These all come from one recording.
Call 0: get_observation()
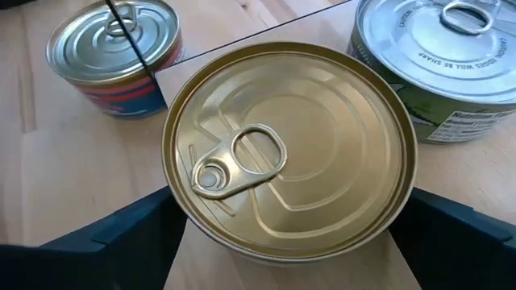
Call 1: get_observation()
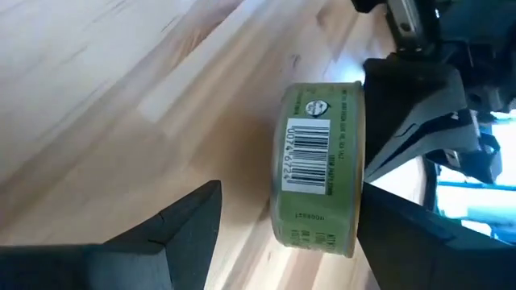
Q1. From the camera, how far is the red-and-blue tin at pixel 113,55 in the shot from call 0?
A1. Roughly 159 millimeters.

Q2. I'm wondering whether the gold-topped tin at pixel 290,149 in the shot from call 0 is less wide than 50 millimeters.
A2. no

